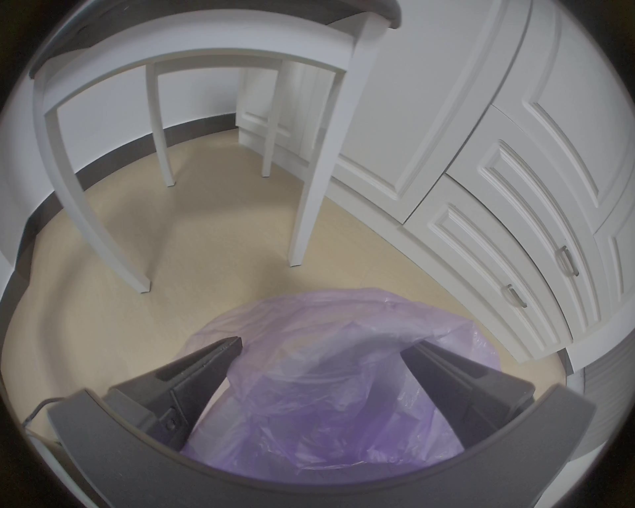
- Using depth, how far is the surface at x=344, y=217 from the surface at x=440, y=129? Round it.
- About 36 cm
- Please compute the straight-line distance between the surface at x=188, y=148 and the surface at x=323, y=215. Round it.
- About 70 cm
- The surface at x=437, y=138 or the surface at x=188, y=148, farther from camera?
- The surface at x=188, y=148
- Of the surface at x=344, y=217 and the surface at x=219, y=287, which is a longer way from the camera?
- The surface at x=344, y=217
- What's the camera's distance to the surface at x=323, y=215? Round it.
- About 52 cm
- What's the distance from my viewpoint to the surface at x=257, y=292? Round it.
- About 33 cm
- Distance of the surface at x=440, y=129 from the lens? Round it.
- About 26 cm
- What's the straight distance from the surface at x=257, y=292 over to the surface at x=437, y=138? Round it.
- About 50 cm
